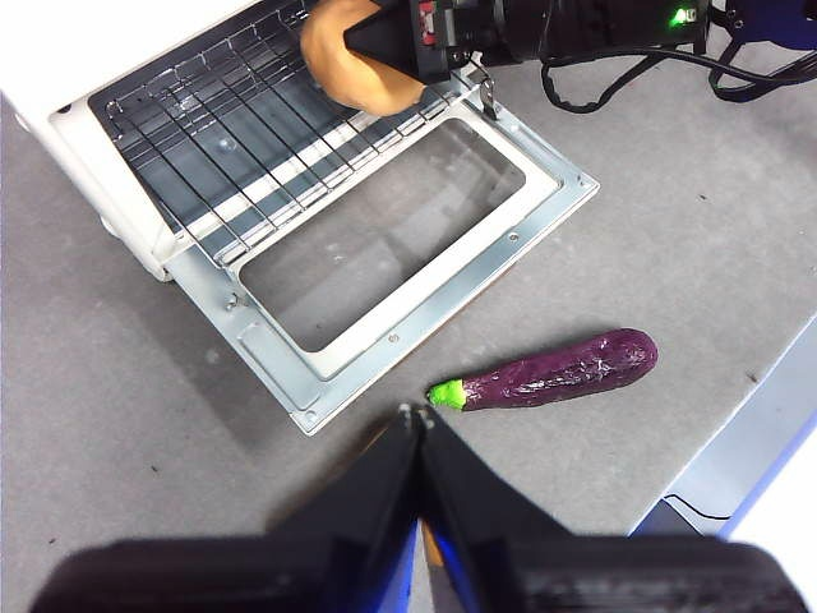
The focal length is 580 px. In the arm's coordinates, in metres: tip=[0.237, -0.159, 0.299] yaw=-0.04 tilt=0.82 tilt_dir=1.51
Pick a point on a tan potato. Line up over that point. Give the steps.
Tan potato: pixel (359, 82)
Where the gripper would land: (414, 550)
Error right in the picture ≈ -0.036 m
Error up in the picture ≈ 0.278 m
Picture right, in the arm's axes = (cos(yaw), sin(yaw)) = (cos(-0.04), sin(-0.04)) = (0.999, -0.040)
Picture up, in the arm's axes = (-sin(yaw), cos(yaw)) = (0.040, 0.999)
Move = error right × picture right + error up × picture up = -0.036 × (0.999, -0.040) + 0.278 × (0.040, 0.999) = (-0.025, 0.279) m
Goal = tip + move = (0.237, -0.159) + (-0.025, 0.279) = (0.212, 0.120) m
Length of the move = √((-0.025)² + 0.279²) = 0.280 m
Already lined up (within 0.02 m)? 0.280 ≥ 0.02, so no
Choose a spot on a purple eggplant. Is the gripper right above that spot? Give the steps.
Purple eggplant: pixel (610, 360)
Where the gripper would land: (414, 550)
Error right in the picture ≈ 0.136 m
Error up in the picture ≈ 0.118 m
Picture right, in the arm's axes = (cos(yaw), sin(yaw)) = (cos(-0.04), sin(-0.04)) = (0.999, -0.040)
Picture up, in the arm's axes = (-sin(yaw), cos(yaw)) = (0.040, 0.999)
Move = error right × picture right + error up × picture up = 0.136 × (0.999, -0.040) + 0.118 × (0.040, 0.999) = (0.141, 0.112) m
Goal = tip + move = (0.237, -0.159) + (0.141, 0.112) = (0.378, -0.047) m
Length of the move = √(0.141² + 0.112²) = 0.180 m
Lined up (within 0.02 m)? 0.180 ≥ 0.02, so no
